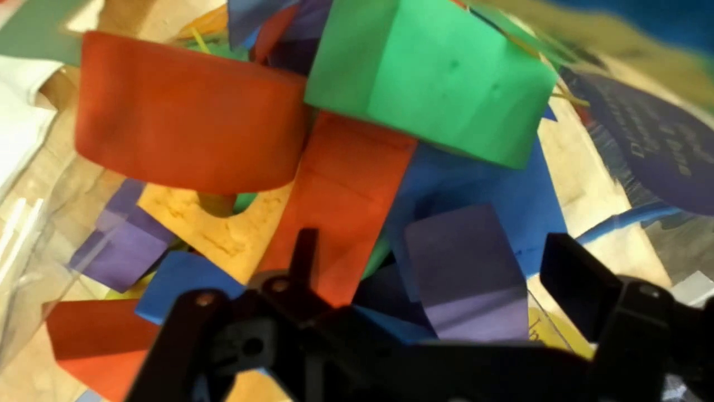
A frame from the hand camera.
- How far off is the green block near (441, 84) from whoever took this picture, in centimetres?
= 12.0
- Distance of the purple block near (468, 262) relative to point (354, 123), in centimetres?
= 6.6
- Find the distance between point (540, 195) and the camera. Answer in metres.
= 0.170
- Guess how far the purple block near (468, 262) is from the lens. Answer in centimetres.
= 15.1
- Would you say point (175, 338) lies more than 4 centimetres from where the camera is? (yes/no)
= yes
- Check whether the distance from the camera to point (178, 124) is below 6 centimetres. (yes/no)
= no
